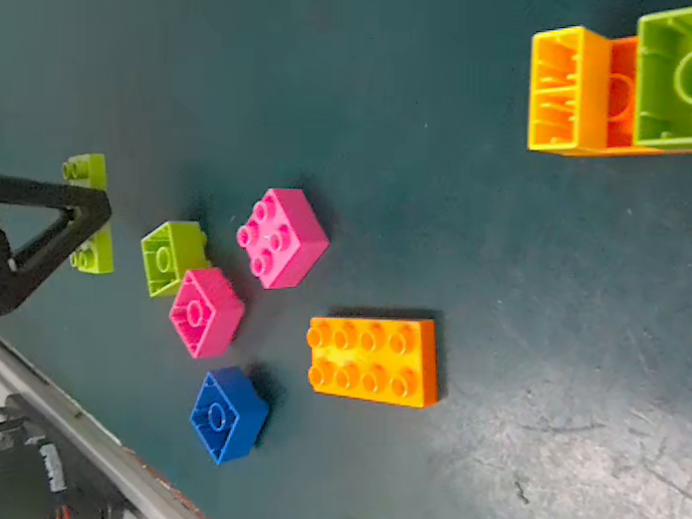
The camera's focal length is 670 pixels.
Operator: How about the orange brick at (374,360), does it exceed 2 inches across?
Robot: no
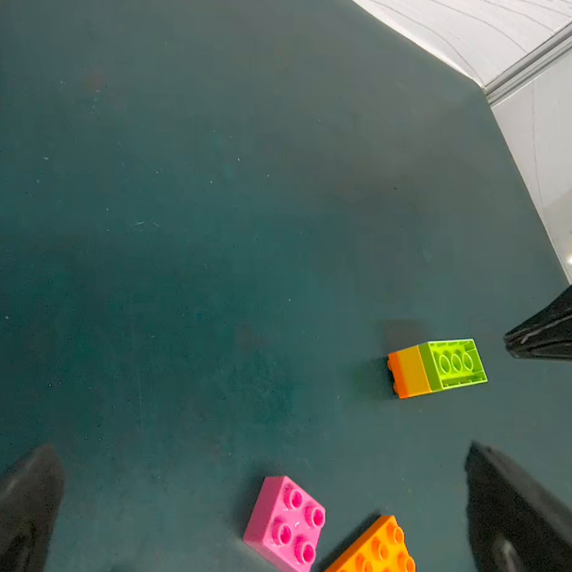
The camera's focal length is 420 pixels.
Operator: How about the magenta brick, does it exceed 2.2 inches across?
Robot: no
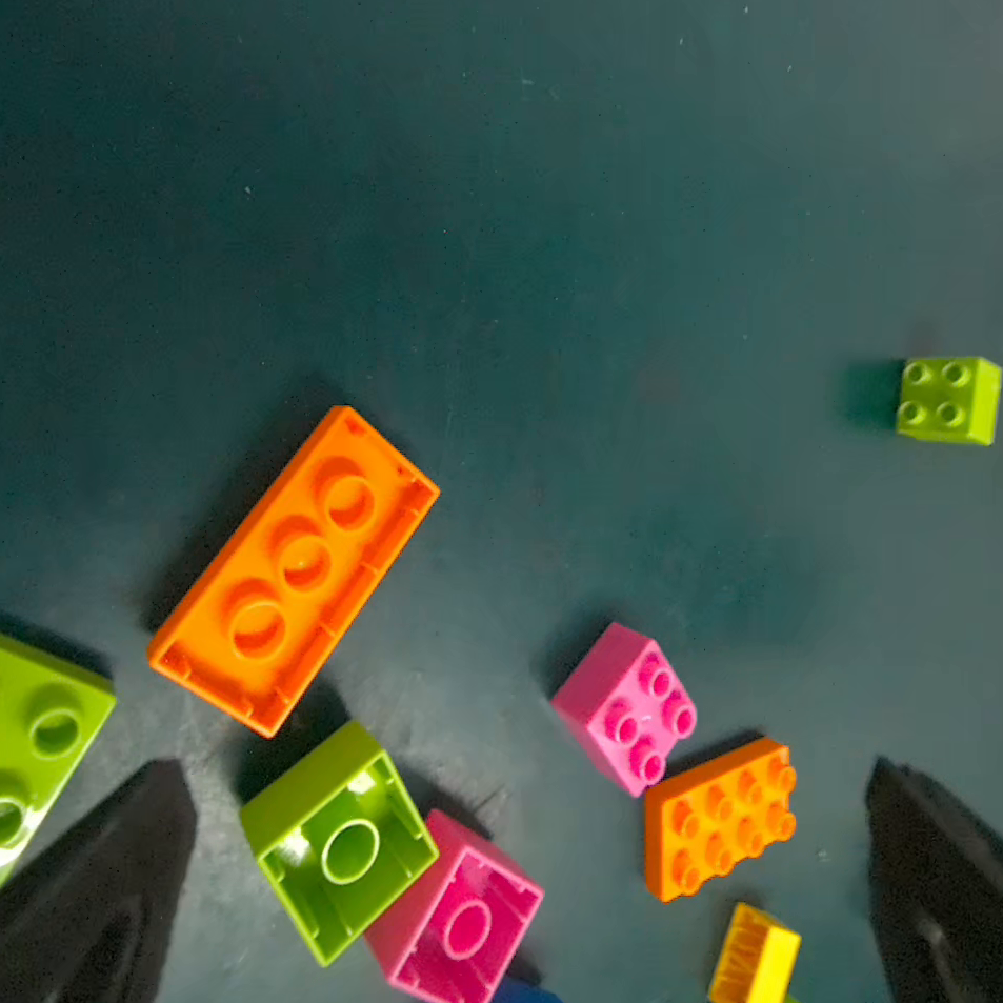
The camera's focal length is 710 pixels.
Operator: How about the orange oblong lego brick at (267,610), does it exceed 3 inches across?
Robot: no
